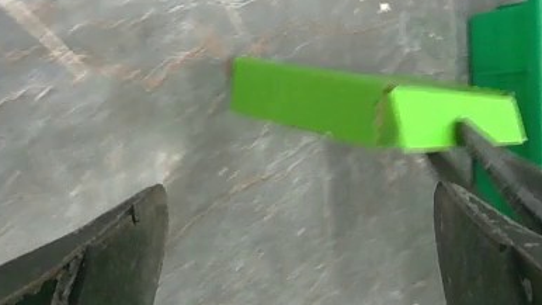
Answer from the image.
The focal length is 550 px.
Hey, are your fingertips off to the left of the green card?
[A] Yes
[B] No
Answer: A
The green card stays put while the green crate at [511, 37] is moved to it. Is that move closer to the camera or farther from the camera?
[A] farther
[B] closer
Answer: B
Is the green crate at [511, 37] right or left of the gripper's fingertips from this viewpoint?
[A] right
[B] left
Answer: A
